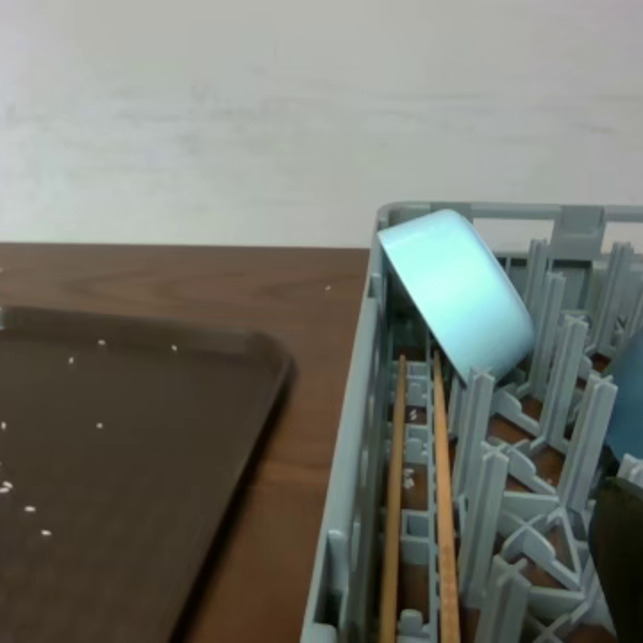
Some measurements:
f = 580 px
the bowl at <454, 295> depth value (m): 0.311
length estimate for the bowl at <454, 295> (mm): 99
